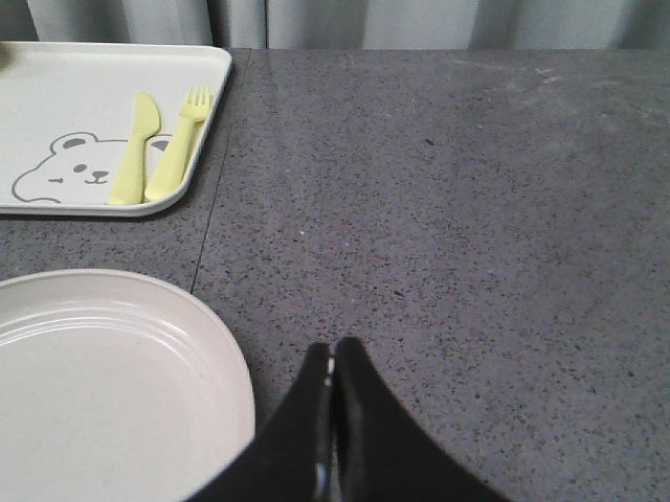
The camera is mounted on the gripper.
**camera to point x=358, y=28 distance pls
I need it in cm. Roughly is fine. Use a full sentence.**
From where the picture was taken, point x=358, y=28 is about 58 cm away.

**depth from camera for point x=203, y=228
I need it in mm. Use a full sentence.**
In camera coordinates, point x=203, y=228 has a depth of 348 mm.

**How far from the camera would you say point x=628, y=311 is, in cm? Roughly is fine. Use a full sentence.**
The camera sees point x=628, y=311 at a depth of 30 cm.

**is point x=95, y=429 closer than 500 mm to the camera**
yes

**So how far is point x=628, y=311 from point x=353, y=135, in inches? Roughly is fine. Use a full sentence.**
The distance from point x=628, y=311 to point x=353, y=135 is 10 in.

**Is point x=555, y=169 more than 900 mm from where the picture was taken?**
no

